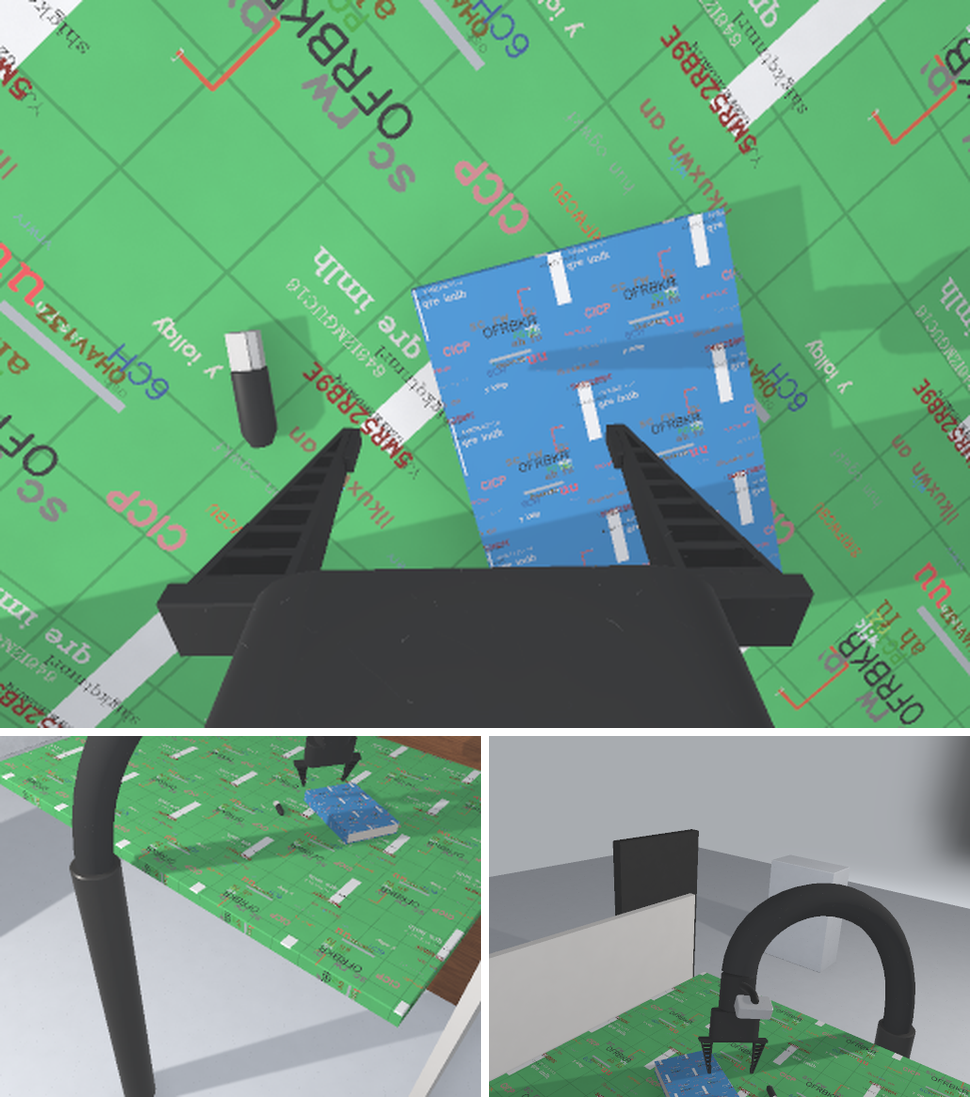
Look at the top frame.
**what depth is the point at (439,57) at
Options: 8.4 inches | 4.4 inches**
8.4 inches

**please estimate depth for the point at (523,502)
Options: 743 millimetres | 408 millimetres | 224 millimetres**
224 millimetres

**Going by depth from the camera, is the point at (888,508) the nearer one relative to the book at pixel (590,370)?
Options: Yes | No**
No

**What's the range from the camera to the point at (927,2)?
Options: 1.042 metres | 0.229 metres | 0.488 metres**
0.229 metres

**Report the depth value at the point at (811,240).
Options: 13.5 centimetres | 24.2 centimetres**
24.2 centimetres

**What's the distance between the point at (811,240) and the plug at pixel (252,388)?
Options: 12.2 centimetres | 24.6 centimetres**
24.6 centimetres

